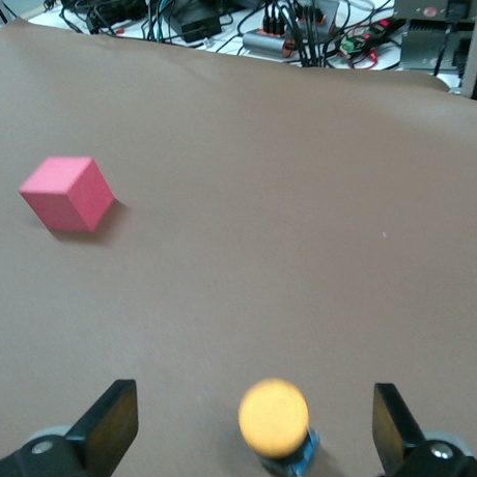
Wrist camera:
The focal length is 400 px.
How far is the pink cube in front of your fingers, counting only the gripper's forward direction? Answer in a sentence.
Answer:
It's 10.0 inches.
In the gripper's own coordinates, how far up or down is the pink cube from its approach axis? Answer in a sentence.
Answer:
Moving 4.1 inches up aligns it.
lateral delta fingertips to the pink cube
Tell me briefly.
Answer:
Approximately 8.2 inches left.
